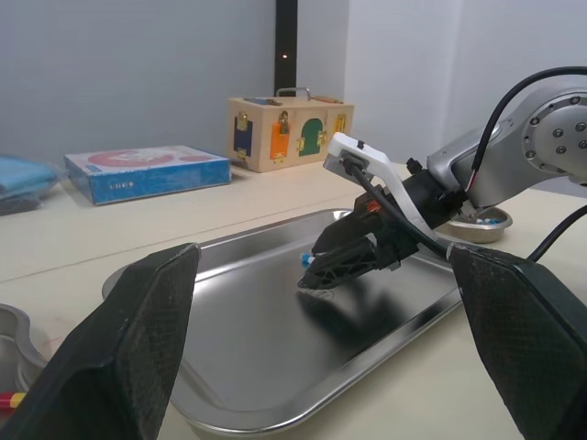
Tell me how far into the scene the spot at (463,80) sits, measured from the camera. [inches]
The depth at the spot at (463,80) is 36.0 inches.
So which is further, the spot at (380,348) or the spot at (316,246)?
In terms of distance to the camera, between the spot at (380,348) and the spot at (316,246) the larger belongs to the spot at (316,246).
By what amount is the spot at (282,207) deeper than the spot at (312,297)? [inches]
Relative to the camera, the spot at (282,207) is deeper than the spot at (312,297) by 8.9 inches.
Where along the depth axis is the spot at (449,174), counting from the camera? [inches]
The estimated depth of the spot at (449,174) from the camera is 11.0 inches.
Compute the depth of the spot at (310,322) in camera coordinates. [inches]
In this image, the depth of the spot at (310,322) is roughly 10.6 inches.
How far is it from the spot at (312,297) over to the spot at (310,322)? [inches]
The spot at (312,297) and the spot at (310,322) are 1.3 inches apart.
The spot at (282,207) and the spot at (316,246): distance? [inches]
The distance of the spot at (282,207) from the spot at (316,246) is about 8.3 inches.
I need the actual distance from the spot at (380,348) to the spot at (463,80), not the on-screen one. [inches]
Taking depth into account, the spot at (380,348) and the spot at (463,80) are 35.9 inches apart.
